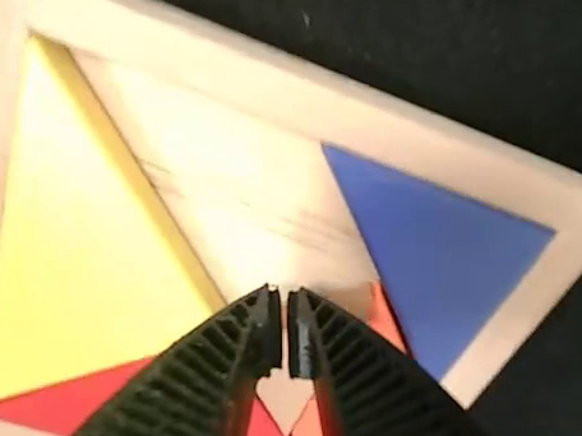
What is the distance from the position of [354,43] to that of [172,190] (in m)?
0.045

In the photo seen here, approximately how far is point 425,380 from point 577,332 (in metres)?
0.056

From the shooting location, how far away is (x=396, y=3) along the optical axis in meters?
0.099

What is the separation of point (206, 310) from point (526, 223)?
7.0 centimetres

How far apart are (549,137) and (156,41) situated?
7.4cm

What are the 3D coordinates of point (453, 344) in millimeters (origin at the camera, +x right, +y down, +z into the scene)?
(38, 30, 133)

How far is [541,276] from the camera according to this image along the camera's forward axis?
12.1 cm

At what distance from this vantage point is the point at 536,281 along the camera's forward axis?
0.122 metres

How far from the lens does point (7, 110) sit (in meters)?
0.107

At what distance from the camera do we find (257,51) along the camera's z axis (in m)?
0.103

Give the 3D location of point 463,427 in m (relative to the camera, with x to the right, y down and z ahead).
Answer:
(0.027, 0.033, 0.089)

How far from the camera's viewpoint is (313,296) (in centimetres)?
12.4

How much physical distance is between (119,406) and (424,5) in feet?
0.274

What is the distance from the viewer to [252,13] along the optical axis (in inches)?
4.01

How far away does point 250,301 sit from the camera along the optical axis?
4.86 inches

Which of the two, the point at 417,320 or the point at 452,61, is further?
the point at 417,320

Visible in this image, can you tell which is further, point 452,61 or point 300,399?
point 300,399

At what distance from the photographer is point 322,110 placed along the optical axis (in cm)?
10.5

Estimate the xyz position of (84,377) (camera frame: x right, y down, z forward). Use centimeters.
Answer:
(-5.0, 3.9, 14.3)

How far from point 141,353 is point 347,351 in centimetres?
5.5

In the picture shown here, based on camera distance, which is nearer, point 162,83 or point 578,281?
point 162,83
